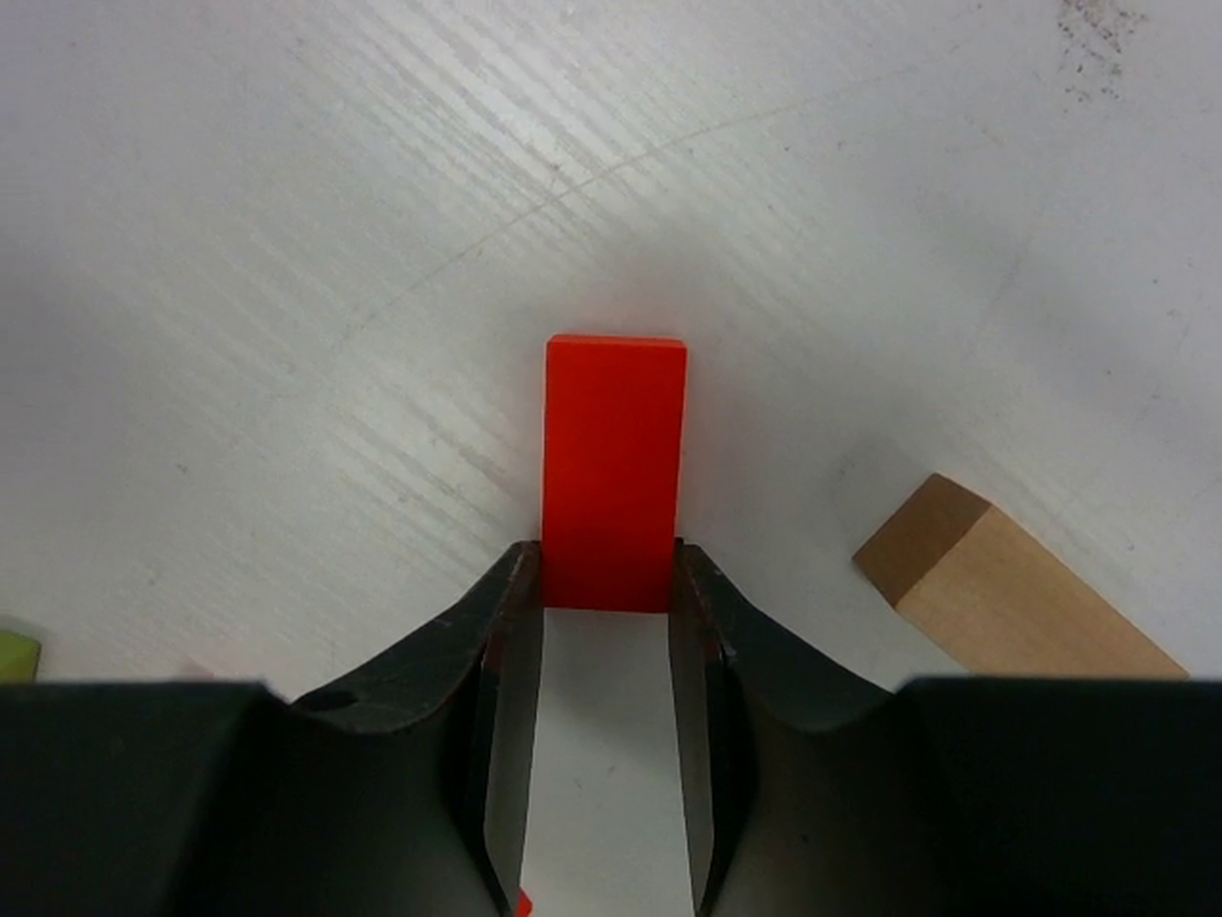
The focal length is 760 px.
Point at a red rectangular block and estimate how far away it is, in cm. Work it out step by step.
Location: (613, 469)
Edges: (606, 611), (617, 336)
Size in the image = √((617 - 606)² + (611 - 336)²) = 275 px
Actual size ≈ 5.1 cm
Depth = focal length × actual size / size in the image = 760 × 5.1 / 275 = 14.1 cm
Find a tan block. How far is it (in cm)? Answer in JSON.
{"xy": [1003, 593], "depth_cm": 12.7}
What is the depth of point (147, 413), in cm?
14.8
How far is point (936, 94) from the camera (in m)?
0.132
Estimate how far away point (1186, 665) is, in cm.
15.5
